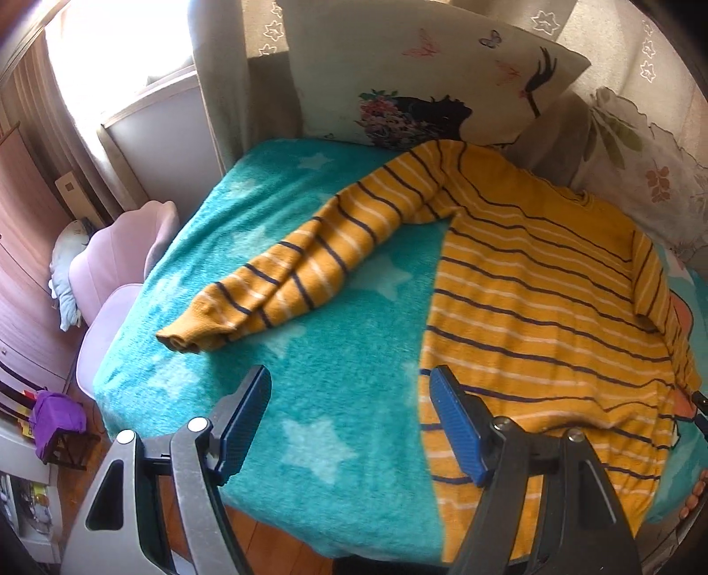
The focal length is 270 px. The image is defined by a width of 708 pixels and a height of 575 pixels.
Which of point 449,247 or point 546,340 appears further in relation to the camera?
point 449,247

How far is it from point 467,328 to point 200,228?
1.060ft

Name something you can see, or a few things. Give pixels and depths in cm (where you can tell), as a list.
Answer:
- teal star blanket [310,398]: 20.8 cm
- pink chair [115,283]
- purple cloth [58,416]
- leaf-patterned cushion [642,155]
- printed pillow [438,84]: 23.5 cm

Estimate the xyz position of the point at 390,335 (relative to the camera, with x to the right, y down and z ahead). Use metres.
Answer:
(0.034, 0.034, 0.233)

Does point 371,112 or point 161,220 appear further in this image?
point 161,220

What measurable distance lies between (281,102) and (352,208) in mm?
307

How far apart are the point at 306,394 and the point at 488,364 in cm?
15.4

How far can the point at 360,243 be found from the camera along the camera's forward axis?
25.4cm

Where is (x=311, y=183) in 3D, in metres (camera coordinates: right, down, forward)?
(-0.054, -0.152, 0.344)

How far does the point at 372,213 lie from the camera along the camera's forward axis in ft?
0.912

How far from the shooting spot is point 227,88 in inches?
12.28

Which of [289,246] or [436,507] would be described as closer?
[436,507]

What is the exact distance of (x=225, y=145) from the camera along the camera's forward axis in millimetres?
388

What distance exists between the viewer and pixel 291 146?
0.410 meters

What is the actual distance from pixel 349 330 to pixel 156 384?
203 mm

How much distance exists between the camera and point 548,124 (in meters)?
0.289

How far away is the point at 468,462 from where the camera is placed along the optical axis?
6.7cm

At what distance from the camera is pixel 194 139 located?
0.566 m
